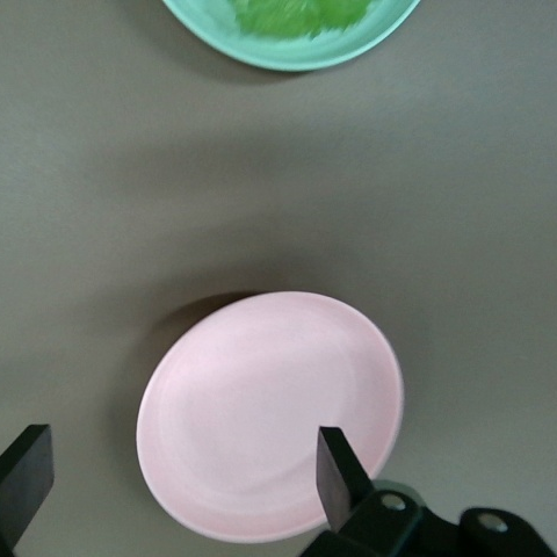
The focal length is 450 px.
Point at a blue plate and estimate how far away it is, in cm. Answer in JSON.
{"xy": [210, 17], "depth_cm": 27.1}
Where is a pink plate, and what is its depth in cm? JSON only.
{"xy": [276, 366], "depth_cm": 34.0}
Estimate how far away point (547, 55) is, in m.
0.328
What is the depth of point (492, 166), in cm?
34.0
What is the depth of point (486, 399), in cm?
39.2
